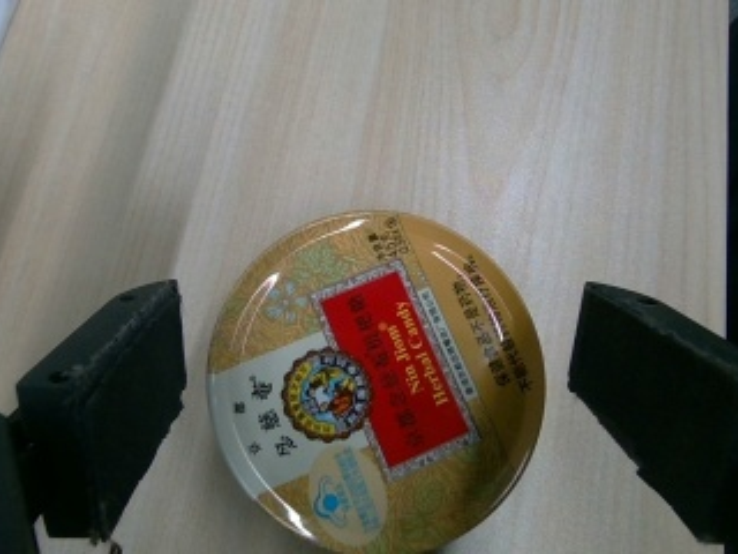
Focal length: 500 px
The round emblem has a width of 0.017 metres.
